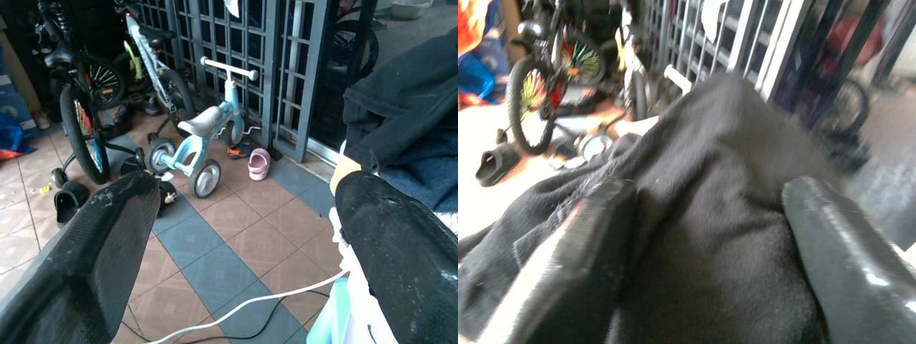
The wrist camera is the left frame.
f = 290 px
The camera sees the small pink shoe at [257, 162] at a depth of 138cm.
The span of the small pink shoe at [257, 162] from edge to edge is 10cm.
